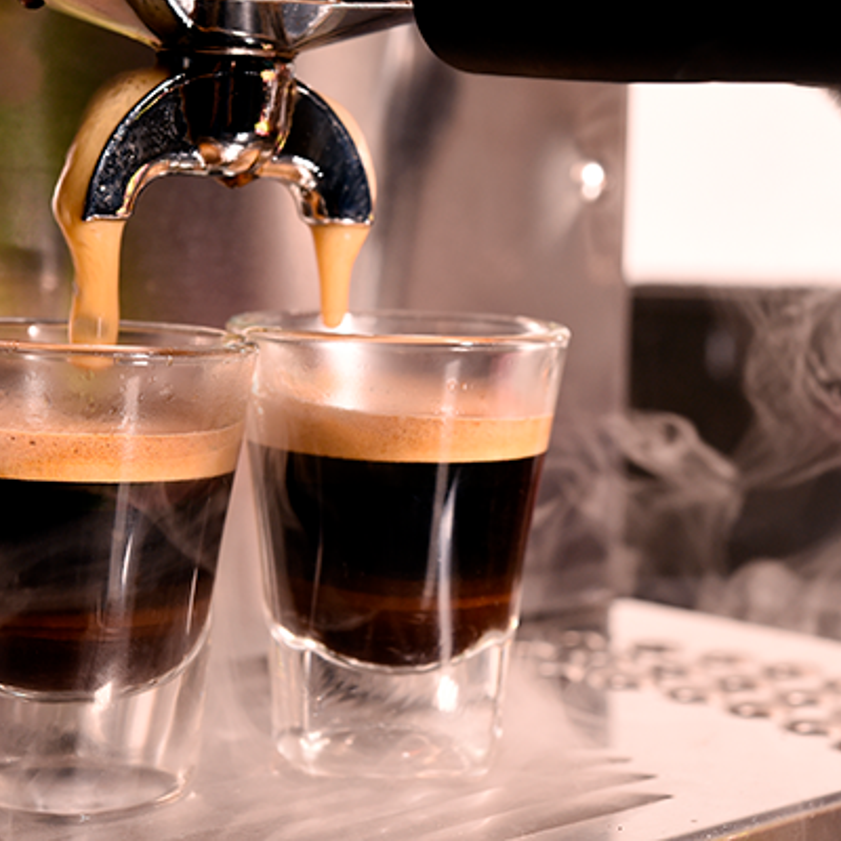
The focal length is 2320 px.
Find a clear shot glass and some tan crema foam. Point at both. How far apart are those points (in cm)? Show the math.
Clear shot glass: at (72, 551), depth ≈ 32.7 cm
Tan crema foam: at (70, 450), depth ≈ 32.6 cm
Offset in the image plane ≈ 1.4 cm
Depth offset = 32.7 − 32.6 = 0.1 cm
Total distance = √(offset in the image plane² + depth offset²) = √(1.4² + 0.1²) = 1.4 cm
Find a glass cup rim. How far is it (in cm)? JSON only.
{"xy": [26, 345], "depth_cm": 32.4}
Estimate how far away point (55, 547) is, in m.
0.326
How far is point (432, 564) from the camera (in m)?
0.358
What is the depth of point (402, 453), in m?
0.355
